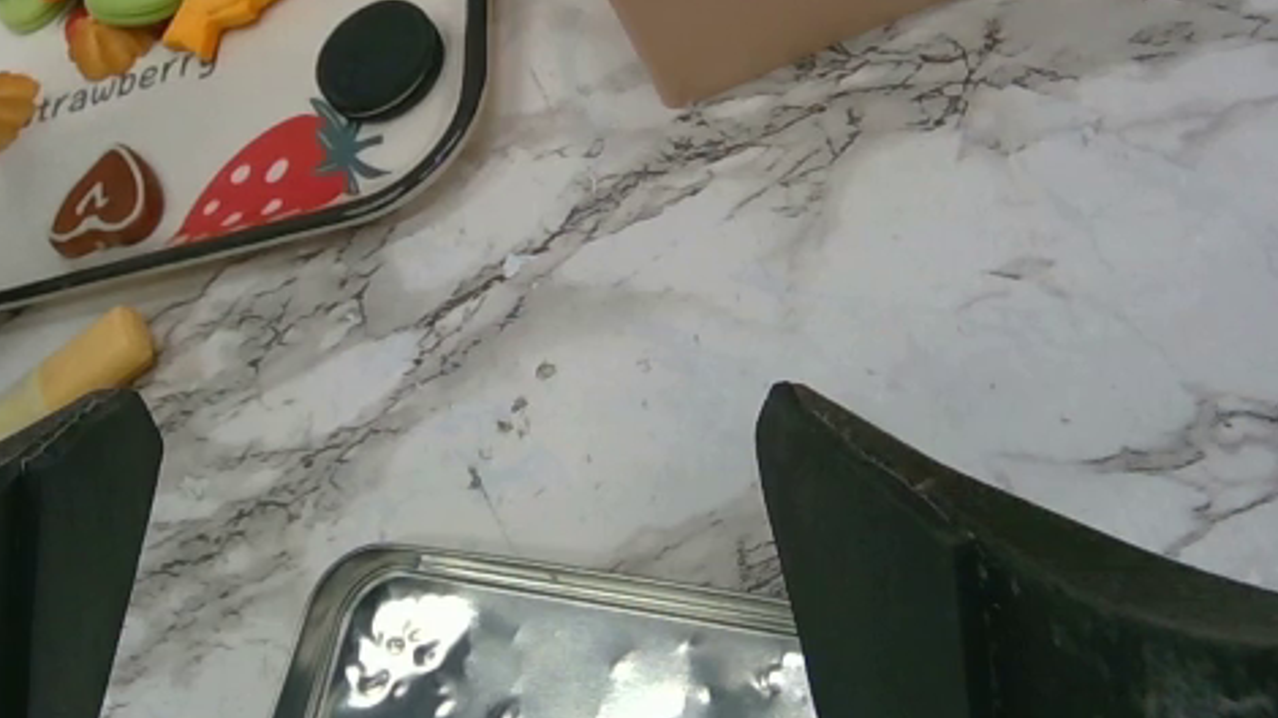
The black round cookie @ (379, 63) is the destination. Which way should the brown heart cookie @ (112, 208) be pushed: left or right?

Right.

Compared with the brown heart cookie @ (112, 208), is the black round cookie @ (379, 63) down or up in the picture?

Up.

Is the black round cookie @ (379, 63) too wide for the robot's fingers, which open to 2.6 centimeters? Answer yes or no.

Yes.

